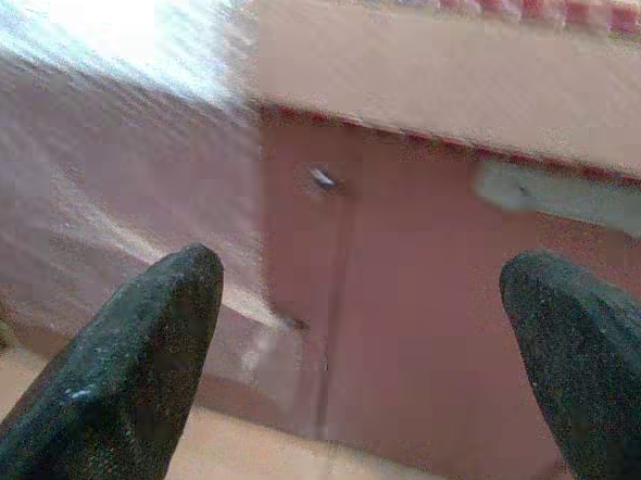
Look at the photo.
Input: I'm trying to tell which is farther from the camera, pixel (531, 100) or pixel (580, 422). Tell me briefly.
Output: I'd go with pixel (531, 100).
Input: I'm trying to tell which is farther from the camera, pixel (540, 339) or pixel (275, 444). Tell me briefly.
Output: I'd go with pixel (275, 444).
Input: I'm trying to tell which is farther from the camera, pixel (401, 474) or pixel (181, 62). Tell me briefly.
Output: I'd go with pixel (401, 474).
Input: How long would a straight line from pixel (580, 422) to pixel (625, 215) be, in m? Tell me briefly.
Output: They're about 0.276 m apart.
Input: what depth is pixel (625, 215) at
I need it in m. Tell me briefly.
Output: It's roughly 0.289 m from the lens.
